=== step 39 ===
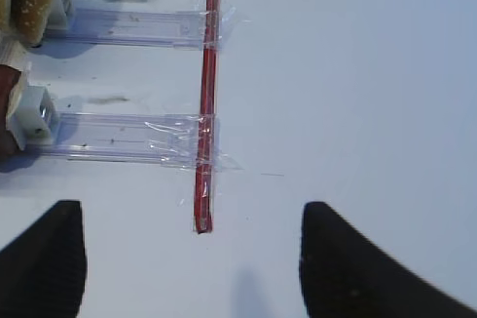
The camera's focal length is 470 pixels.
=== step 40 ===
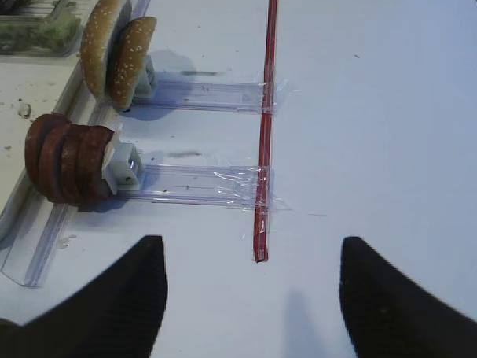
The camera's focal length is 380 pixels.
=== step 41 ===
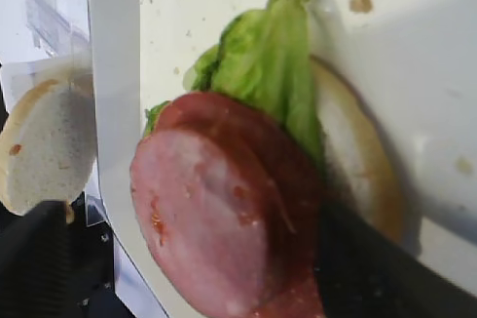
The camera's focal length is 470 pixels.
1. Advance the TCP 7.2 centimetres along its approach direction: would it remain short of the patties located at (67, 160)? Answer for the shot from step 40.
Yep.
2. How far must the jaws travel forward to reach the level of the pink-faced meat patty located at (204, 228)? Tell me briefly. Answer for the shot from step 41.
1.7 centimetres.
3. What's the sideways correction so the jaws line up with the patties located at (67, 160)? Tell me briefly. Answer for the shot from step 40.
Maybe 13.4 centimetres left.
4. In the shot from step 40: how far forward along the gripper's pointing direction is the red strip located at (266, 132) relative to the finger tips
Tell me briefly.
25.6 centimetres or so.
